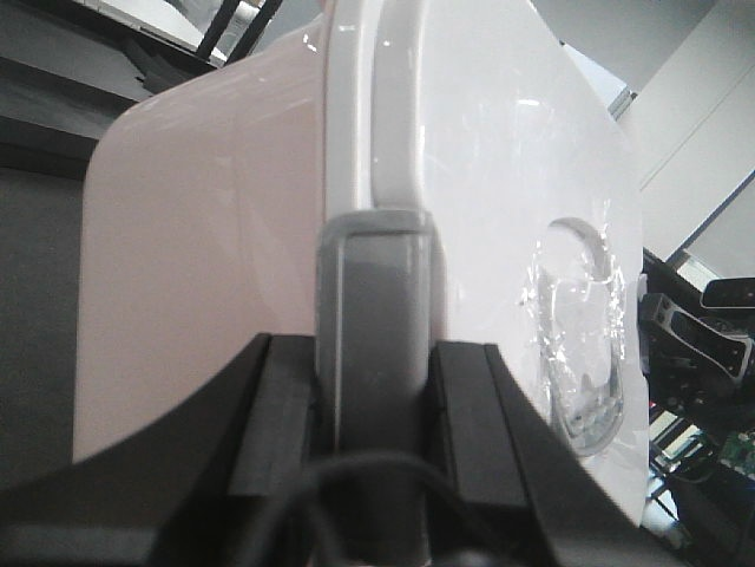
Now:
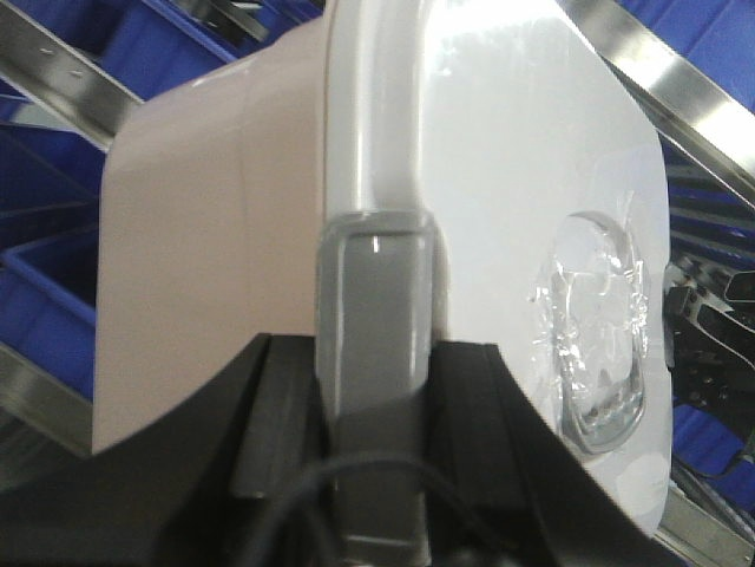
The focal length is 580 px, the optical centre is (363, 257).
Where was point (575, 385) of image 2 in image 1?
[561, 388]
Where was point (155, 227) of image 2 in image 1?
[148, 231]
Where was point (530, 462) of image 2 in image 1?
on the gripper
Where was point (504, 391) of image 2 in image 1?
on the gripper
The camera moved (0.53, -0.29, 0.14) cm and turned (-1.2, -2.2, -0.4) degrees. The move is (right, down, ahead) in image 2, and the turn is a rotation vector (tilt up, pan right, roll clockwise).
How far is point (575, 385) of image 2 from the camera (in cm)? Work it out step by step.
Match in image 1: (561, 388)
Lens distortion: small
With the camera's turn undone = (561, 388) rotated by (1.2, 2.2, 0.4) degrees = (584, 378)
Shift in x = 584 - 575 = 9 px, too small to triangulate
Estimated depth: about 21.0 cm
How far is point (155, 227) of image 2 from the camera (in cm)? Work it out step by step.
Match in image 1: (148, 231)
Lens distortion: small
With the camera's turn undone = (148, 231) rotated by (1.2, 2.2, 0.4) degrees = (173, 218)
Shift in x = 173 - 155 = 18 px
Pixels from centre = 173 - 363 = -190 px
Depth = (focal length * move right - pixels from centre * move ahead) / shift = (580 * 0.53 - (-190) * 0.14) / 18 = (307.4 - (-26.6)) / 18 = 334 / 18 = 18.6 cm
